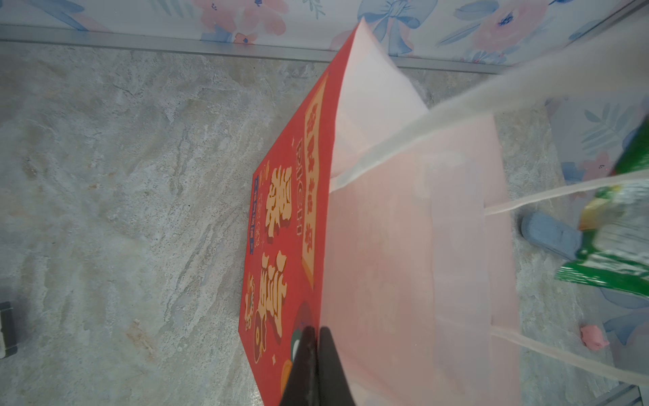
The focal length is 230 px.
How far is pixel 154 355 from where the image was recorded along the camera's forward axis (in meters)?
0.298

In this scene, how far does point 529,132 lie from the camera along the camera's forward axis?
55.3cm

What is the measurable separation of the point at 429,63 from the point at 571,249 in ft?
1.587

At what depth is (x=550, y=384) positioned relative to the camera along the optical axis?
18.02 inches

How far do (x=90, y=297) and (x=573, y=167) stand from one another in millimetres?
1020

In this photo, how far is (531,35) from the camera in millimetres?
510

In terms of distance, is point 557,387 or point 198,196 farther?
point 557,387

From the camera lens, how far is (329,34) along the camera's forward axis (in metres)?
0.425

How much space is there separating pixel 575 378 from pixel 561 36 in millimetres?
707

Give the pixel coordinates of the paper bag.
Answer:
(284, 246)

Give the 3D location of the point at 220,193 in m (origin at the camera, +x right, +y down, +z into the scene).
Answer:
(-0.152, -0.021, 0.350)

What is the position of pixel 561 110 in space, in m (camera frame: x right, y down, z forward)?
(0.640, -0.240, 0.600)

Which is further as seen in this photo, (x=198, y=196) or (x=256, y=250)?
(x=198, y=196)

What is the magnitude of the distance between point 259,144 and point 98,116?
0.732 ft

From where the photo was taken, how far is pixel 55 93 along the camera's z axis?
314 millimetres

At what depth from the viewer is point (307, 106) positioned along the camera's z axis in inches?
4.45

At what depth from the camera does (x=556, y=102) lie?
60.8 centimetres
